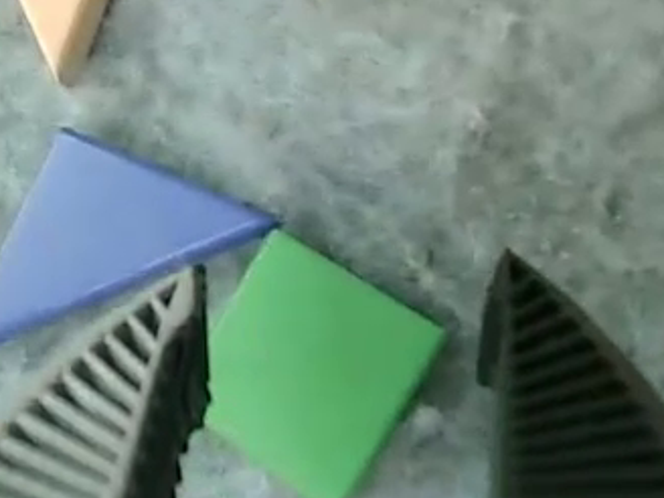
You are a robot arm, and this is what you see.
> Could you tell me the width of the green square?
approx. 3.3 cm
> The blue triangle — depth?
approx. 16.7 cm
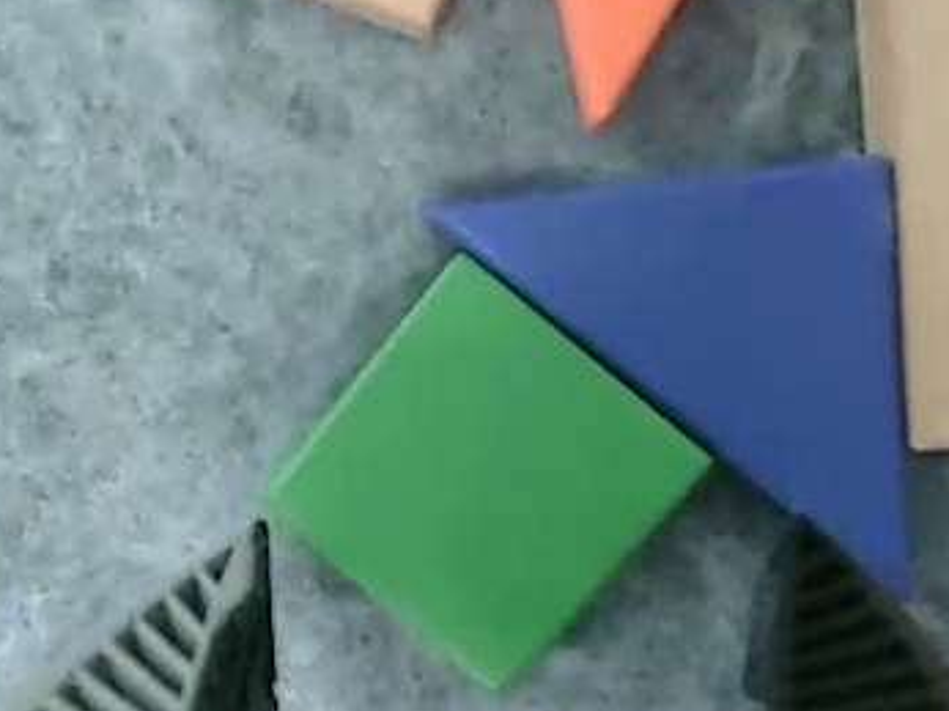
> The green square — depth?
approx. 13.5 cm
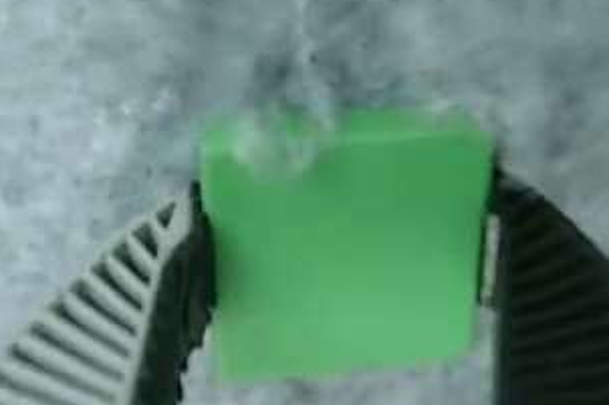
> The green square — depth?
approx. 11.7 cm
